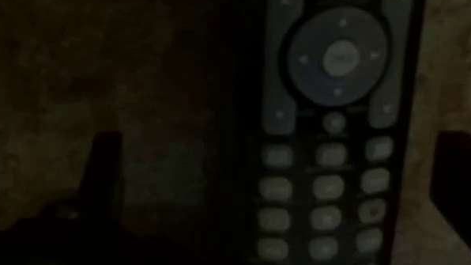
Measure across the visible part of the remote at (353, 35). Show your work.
Real size ≈ 4.1 cm
Edges: (244, 29), (419, 39)
Size in the image = √((419 - 244)² + (39 - 29)²) = 175 px
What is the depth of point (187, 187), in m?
0.182
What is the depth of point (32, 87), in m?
0.164
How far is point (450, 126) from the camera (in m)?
0.188
